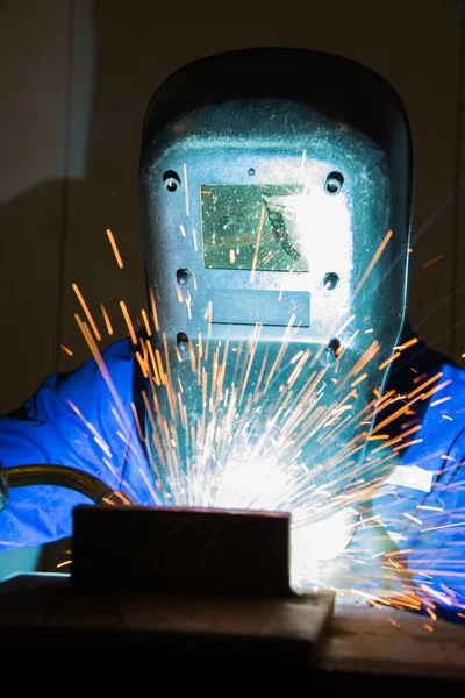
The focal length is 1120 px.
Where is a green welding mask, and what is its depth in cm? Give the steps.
Pixel: (273, 275)
Opposite edges: (263, 508), (284, 48)
Span in pixels = sqrt((284 - 263)^2 + (508 - 48)^2) = 460 px
Real span ≈ 37.0 cm
Distance = focal length * real span / span in pixels = 1120 * 37.0 / 460 = 90.1 cm
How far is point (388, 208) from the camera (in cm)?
91.5
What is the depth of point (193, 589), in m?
0.753
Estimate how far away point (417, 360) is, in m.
1.096
